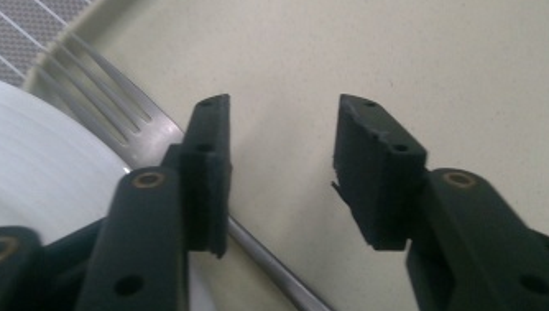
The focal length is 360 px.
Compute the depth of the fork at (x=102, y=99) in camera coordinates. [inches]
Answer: Looks like 5.1 inches.
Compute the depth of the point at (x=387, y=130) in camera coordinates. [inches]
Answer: Looks like 3.4 inches.
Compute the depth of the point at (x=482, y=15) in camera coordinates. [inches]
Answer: Looks like 6.1 inches.
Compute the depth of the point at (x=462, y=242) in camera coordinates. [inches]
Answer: Looks like 2.5 inches.
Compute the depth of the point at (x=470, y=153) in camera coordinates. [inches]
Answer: Looks like 5.7 inches.
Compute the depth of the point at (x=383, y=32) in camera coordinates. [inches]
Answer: Looks like 5.8 inches.
